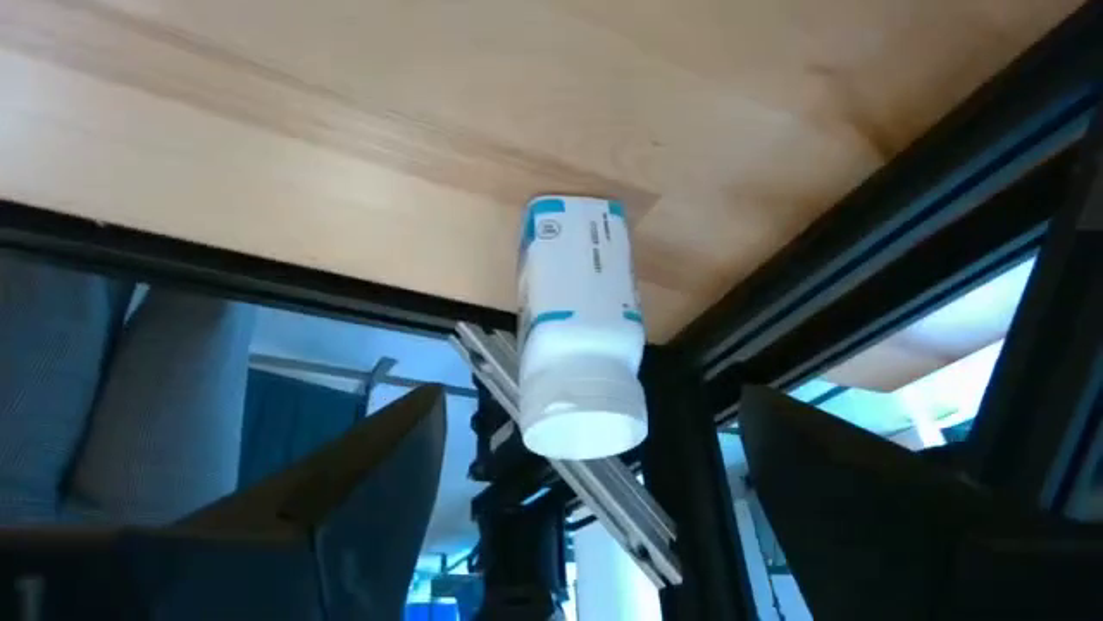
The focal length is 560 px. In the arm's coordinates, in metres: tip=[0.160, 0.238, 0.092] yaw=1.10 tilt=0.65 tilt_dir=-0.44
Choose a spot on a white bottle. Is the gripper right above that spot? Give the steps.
White bottle: at (579, 330)
Where the gripper would land: (577, 84)
Error right in the picture ≈ -0.001 m
Error up in the picture ≈ -0.044 m
Picture right, in the arm's axes = (cos(yaw), sin(yaw)) = (cos(1.10), sin(1.10)) = (0.454, 0.891)
Picture up, in the arm's axes = (-sin(yaw), cos(yaw)) = (-0.891, 0.454)
Move = error right × picture right + error up × picture up = -0.001 × (0.454, 0.891) + (-0.044) × (-0.891, 0.454) = (0.039, -0.021) m
Target = tip + move = (0.160, 0.238) + (0.039, -0.021) = (0.199, 0.217) m
Length of the move = √(0.039² + (-0.021)²) = 0.044 m
Lined up (within 0.02 m)? 0.044 ≥ 0.02, so no
